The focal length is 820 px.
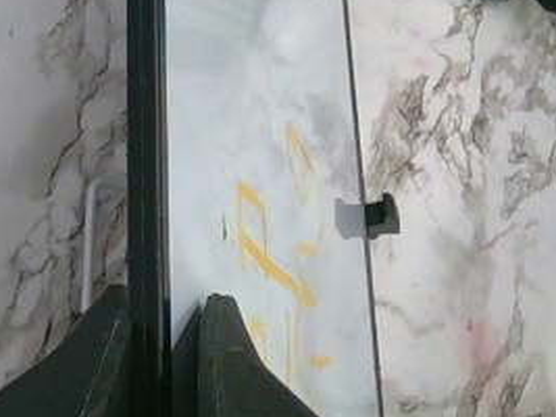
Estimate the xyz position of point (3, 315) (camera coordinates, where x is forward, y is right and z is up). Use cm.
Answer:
(32.5, -11.3, -4.4)

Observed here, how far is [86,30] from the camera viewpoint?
0.384 meters

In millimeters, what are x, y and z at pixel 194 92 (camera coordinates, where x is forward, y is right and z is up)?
(155, -16, 22)

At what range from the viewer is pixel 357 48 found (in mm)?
489

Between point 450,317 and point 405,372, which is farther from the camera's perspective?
point 450,317

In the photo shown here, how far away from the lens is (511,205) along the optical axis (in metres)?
0.529

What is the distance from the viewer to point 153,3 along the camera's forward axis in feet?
0.457

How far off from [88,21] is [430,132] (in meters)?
0.222

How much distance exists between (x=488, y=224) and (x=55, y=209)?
0.910 ft

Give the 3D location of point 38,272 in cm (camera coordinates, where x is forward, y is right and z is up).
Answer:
(33.9, -10.2, -2.7)

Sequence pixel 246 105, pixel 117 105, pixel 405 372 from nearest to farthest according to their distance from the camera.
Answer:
pixel 246 105 < pixel 117 105 < pixel 405 372

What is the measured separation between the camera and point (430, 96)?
0.515 meters

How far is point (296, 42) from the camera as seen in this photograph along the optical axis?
0.280 metres

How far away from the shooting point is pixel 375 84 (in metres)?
0.490

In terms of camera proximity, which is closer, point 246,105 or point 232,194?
point 232,194

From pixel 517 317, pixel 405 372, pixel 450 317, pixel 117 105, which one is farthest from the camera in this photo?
pixel 517 317

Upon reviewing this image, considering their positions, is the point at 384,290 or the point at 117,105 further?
the point at 384,290

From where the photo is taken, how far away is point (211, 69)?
16.7 cm

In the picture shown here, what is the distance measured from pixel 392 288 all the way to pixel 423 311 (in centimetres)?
2.4

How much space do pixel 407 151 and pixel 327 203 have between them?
192mm

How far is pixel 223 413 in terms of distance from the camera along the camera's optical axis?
0.299 feet

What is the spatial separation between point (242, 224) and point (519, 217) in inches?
15.17

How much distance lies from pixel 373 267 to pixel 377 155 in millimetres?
68
